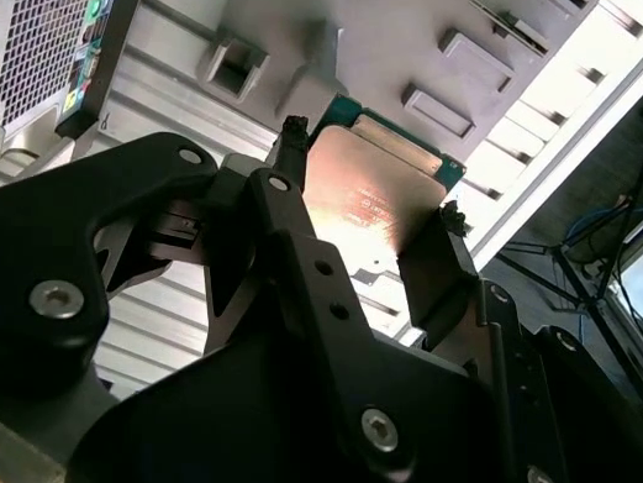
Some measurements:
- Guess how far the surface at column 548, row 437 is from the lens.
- 3.0in
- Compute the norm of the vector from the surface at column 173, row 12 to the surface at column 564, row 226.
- 54.5in
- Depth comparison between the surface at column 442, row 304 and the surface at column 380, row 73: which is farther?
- the surface at column 380, row 73
